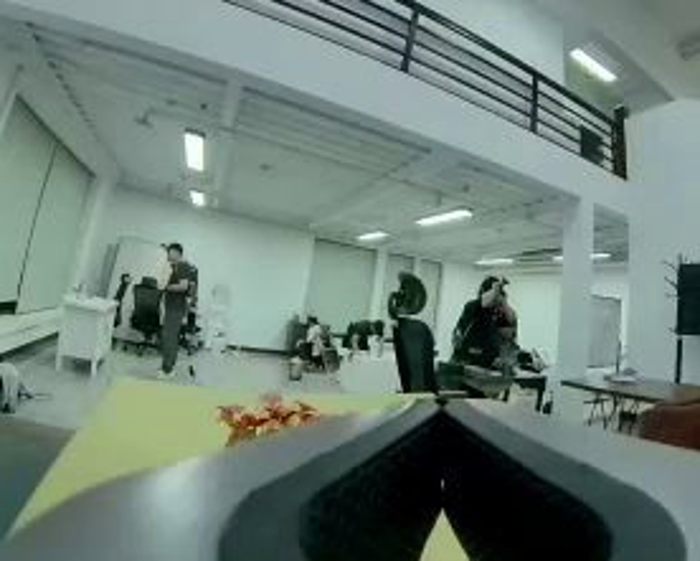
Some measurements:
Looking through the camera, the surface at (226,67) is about 2.24 metres away.
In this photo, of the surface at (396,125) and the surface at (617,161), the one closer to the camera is the surface at (396,125).
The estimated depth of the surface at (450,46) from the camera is 3.03 metres.
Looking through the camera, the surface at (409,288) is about 1.59 metres away.
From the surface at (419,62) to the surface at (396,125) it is 0.75 metres.
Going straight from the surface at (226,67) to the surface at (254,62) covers 0.18 metres.
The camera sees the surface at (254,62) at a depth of 2.26 metres.
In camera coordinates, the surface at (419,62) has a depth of 2.83 metres.
